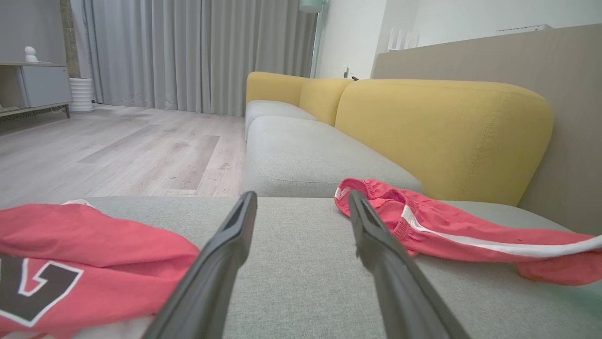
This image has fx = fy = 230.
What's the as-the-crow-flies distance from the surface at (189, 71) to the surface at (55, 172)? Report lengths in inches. Approximately 96.4 inches
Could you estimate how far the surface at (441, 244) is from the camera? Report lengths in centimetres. Approximately 28.6 centimetres
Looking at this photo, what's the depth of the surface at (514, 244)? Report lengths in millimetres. Approximately 275 millimetres
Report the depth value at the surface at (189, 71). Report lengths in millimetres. Approximately 3095 millimetres
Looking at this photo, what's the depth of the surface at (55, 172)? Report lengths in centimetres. Approximately 113.2 centimetres
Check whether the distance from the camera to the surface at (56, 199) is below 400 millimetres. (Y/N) N
